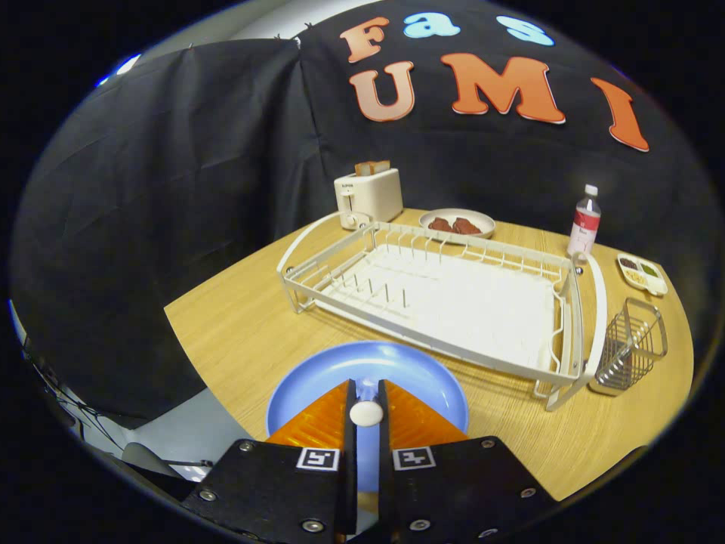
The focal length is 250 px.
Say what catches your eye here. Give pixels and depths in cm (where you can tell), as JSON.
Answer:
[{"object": "wire basket", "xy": [630, 347]}, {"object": "blue plate", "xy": [328, 378], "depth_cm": 23.7}, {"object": "wooden table", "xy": [237, 340], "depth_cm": 32.2}, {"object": "bottle", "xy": [584, 219]}, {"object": "white rack", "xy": [433, 295], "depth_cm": 35.3}, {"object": "toaster", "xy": [369, 195], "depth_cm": 56.8}]

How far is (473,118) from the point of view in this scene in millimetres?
538

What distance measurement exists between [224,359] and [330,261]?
283 millimetres

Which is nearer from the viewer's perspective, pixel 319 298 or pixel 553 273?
pixel 319 298

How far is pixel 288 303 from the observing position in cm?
38.7

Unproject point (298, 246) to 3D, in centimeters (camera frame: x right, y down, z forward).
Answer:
(-15.8, -7.3, 59.8)

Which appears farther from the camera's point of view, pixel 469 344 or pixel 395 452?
pixel 469 344

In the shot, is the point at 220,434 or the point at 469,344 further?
the point at 220,434

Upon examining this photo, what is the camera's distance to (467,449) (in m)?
0.06

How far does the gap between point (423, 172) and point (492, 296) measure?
0.61 m

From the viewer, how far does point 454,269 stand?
404 millimetres

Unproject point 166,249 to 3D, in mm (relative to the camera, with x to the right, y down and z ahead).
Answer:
(-757, -109, 734)

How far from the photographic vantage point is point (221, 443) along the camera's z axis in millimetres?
716

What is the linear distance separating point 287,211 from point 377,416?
3.338 ft

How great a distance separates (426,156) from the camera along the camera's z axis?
2.368ft

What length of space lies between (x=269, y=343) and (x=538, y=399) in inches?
13.39

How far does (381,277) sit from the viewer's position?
0.41 m

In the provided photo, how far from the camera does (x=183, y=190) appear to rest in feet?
2.31
